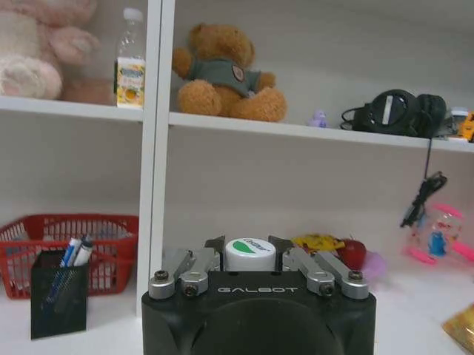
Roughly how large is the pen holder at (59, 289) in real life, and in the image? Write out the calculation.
Real size ≈ 12.5 cm
Endpoints: (59, 250), (59, 333)
Size in pixels = 333 - 250 = 83 px
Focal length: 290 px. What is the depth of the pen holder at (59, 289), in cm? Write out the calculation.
Distance = focal length × real size / size in pixels = 290 × 12.5 / 83 = 43.7 cm
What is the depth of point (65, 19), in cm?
51.7
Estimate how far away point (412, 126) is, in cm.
58.0
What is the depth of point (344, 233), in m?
0.834
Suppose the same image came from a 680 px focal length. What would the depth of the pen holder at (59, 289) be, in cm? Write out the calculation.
Distance = focal length × real size / size in pixels = 680 × 12.5 / 83 = 102.4 cm
